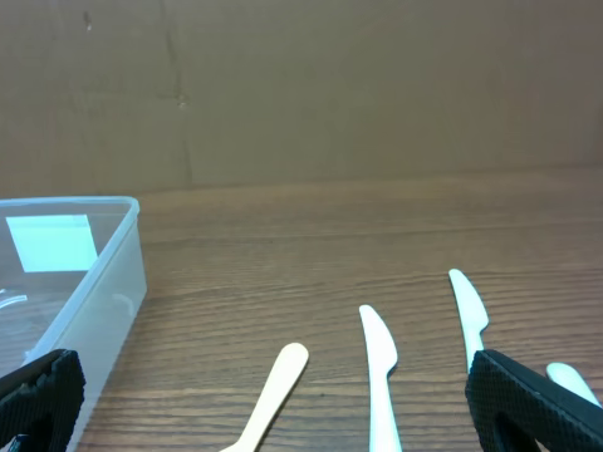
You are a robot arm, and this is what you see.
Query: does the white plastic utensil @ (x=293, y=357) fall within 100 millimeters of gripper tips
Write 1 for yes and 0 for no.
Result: 0
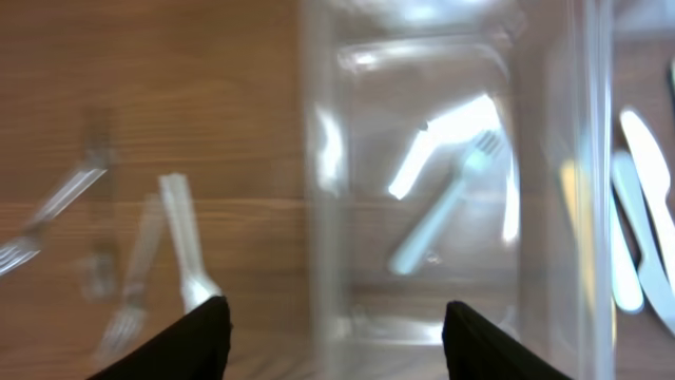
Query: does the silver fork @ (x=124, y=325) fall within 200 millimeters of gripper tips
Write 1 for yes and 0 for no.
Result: 0
